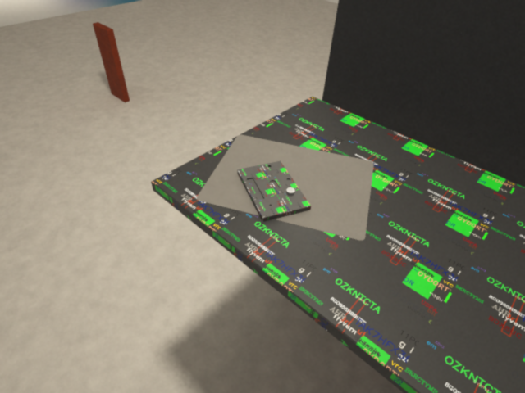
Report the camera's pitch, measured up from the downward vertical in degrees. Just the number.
47

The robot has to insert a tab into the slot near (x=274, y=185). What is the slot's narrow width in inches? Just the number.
0.6

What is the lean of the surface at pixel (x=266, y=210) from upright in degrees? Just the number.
90

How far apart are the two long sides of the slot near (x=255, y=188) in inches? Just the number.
0.6

